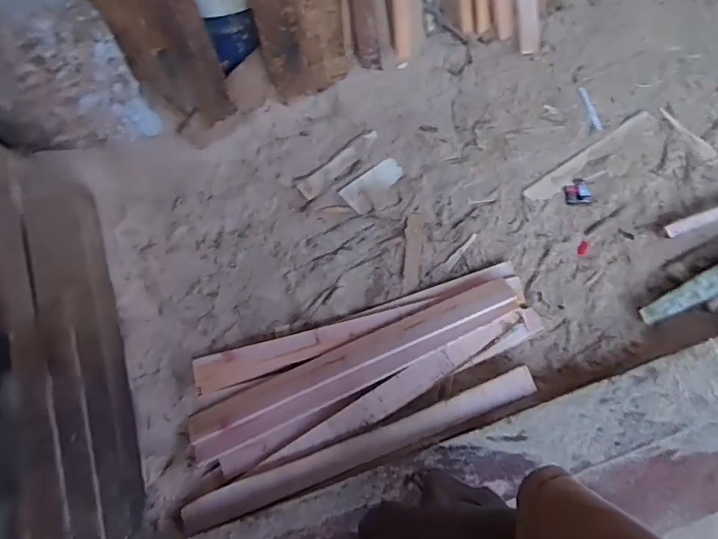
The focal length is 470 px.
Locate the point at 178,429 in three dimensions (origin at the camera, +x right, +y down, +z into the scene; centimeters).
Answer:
(-60.6, 53.7, 158.1)

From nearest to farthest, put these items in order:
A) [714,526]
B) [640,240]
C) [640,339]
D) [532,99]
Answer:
[714,526]
[640,339]
[640,240]
[532,99]

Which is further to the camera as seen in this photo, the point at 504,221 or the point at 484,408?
the point at 504,221

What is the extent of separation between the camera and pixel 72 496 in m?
1.140

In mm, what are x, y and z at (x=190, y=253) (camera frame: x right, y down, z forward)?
(-636, -60, 1780)

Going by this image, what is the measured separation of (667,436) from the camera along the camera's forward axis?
1339mm

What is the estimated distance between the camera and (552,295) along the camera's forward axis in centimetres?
167.9

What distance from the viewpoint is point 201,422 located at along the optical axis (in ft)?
5.180

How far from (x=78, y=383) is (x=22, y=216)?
1.549 feet

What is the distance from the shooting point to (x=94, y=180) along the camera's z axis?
1.655 m

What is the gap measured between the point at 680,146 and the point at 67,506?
7.802 ft

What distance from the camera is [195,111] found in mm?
1713

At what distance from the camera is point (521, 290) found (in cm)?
160.8

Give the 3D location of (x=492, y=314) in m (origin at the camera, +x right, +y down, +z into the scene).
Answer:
(0.449, 0.151, 1.577)

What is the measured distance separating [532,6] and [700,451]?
5.596 feet

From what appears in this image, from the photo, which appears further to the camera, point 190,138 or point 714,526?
point 190,138

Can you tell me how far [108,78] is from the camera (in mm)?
1477

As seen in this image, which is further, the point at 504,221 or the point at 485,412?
the point at 504,221

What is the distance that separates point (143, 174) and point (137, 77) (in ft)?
1.178

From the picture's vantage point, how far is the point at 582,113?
76.47 inches

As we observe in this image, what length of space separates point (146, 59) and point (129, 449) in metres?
1.218

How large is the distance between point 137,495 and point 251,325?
0.633 metres

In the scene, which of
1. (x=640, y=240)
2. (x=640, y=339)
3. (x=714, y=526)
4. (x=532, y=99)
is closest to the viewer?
(x=714, y=526)
